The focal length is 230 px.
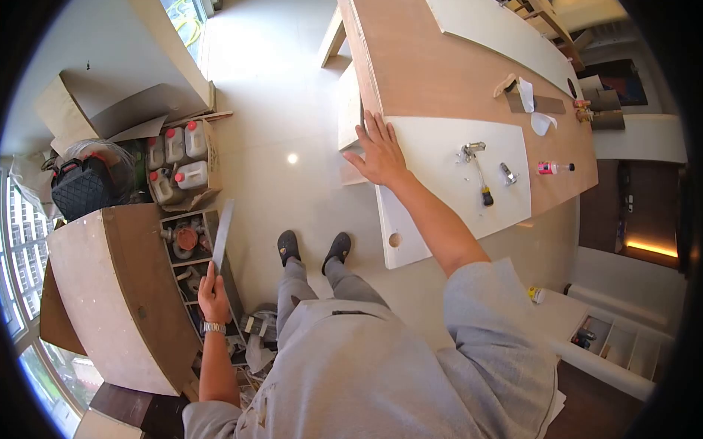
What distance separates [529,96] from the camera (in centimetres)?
69.0

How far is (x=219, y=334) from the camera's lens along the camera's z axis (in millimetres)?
403

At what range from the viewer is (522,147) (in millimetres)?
660

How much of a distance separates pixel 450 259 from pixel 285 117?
1.17 meters

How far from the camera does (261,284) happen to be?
1161 millimetres

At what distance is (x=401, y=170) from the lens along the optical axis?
0.46 m

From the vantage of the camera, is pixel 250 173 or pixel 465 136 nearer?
pixel 465 136

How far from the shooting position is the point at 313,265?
128.8 centimetres

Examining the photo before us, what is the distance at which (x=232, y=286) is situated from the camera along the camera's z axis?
1035mm

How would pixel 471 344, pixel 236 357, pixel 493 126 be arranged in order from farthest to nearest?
pixel 236 357, pixel 493 126, pixel 471 344

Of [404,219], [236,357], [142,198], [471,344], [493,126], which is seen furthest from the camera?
[236,357]

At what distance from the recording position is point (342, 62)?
1.20 m

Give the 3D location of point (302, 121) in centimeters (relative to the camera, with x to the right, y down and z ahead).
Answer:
(-27.4, -55.7, 120.3)

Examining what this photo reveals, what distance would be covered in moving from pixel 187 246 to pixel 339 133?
1.00 meters

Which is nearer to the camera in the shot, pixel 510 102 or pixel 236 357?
pixel 510 102

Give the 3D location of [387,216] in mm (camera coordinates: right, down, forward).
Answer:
(83, -7, 523)

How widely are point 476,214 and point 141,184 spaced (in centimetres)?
138.1

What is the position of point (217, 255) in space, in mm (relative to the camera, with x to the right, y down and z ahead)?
(-315, 86, 469)

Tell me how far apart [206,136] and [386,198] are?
2.996ft

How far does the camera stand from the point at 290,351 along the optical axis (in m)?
0.30

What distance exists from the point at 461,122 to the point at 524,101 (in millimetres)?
518

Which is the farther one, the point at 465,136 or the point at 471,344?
the point at 465,136

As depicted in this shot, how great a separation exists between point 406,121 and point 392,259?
0.34 meters
